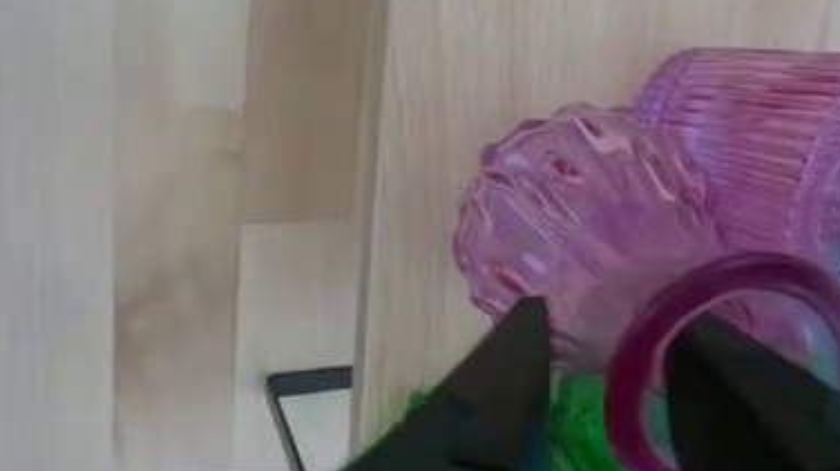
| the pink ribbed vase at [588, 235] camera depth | 13 centimeters |
